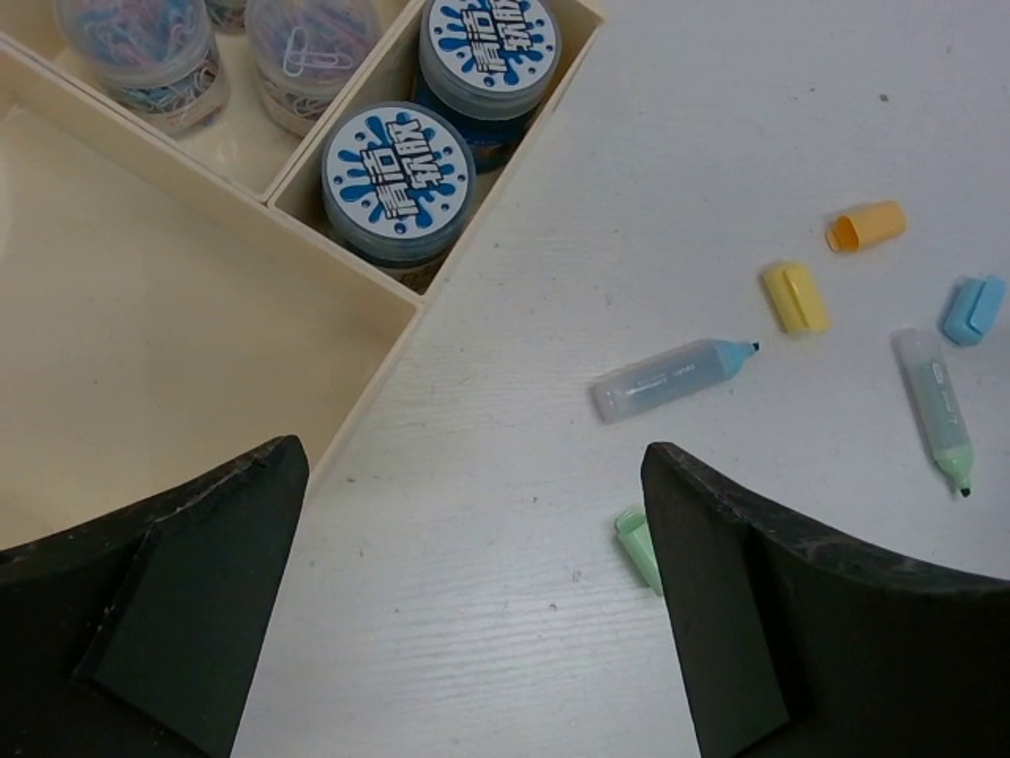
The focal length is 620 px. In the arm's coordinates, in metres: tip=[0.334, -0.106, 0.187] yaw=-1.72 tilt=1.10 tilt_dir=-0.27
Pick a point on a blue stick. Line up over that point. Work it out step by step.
Blue stick: at (671, 381)
Where the gripper would land: (404, 482)
Offset right in the image ≈ 0.142 m
Offset up in the image ≈ 0.056 m
Image right, in the arm's axes = (cos(yaw), sin(yaw)) = (cos(-1.72), sin(-1.72)) = (-0.149, -0.989)
Image up, in the arm's axes = (-sin(yaw), cos(yaw)) = (0.989, -0.149)
Move = offset right · image right + offset up · image up = 0.142 · (-0.149, -0.989) + 0.056 · (0.989, -0.149) = (0.034, -0.149) m
Target = tip + move = (0.334, -0.106) + (0.034, -0.149) = (0.368, -0.255) m
Length of the move = √(0.034² + (-0.149)²) = 0.153 m
Lined up to begin with (within 0.02 m)? 0.153 ≥ 0.02, so no
